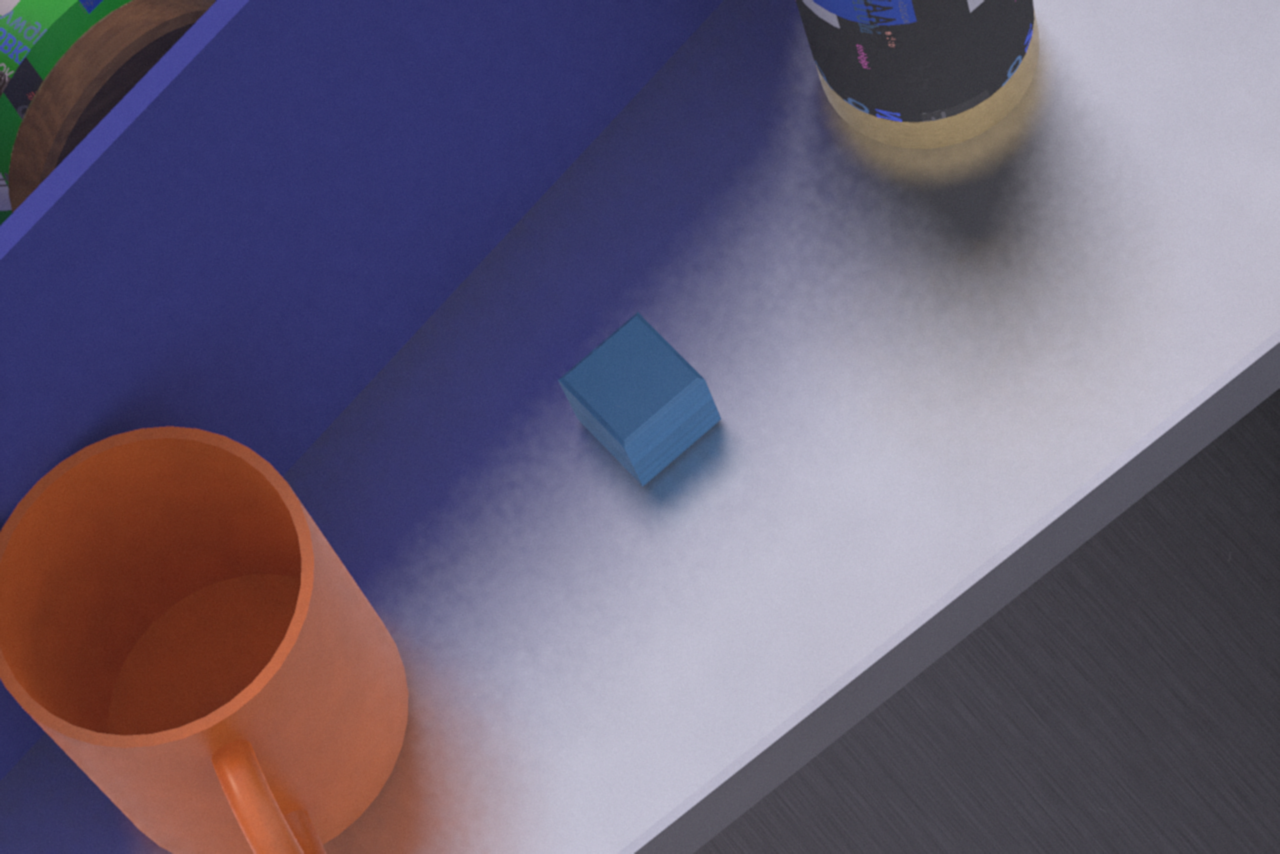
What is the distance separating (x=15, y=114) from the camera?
101.7 cm

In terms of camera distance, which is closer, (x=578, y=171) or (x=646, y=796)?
(x=646, y=796)

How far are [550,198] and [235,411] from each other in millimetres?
113

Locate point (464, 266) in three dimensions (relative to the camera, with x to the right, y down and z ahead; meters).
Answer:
(-0.046, -0.043, 1.057)

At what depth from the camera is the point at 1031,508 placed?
1.00 meters

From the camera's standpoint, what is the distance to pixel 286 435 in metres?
1.04

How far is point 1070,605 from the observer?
69.98 inches

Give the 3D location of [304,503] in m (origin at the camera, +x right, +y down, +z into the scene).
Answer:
(-0.088, 0.020, 1.043)

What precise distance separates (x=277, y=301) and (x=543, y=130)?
9.6 cm

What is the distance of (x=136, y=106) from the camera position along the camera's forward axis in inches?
35.45

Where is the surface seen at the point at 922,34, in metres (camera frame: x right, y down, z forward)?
(0.071, -0.098, 0.997)

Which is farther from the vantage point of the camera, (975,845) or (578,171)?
(975,845)

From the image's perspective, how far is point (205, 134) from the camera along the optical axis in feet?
3.03

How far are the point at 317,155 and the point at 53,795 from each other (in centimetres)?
18.4

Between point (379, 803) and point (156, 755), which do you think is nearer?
point (156, 755)

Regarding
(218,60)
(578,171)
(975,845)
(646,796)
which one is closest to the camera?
(218,60)

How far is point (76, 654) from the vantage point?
1000mm

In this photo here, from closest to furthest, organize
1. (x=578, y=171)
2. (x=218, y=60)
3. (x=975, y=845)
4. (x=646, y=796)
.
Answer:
1. (x=218, y=60)
2. (x=646, y=796)
3. (x=578, y=171)
4. (x=975, y=845)

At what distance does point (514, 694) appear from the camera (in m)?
1.01

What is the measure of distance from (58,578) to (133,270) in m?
0.09

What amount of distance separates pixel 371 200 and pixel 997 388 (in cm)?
16.6

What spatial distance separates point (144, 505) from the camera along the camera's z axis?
0.99 metres

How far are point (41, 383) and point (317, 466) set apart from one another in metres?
0.13
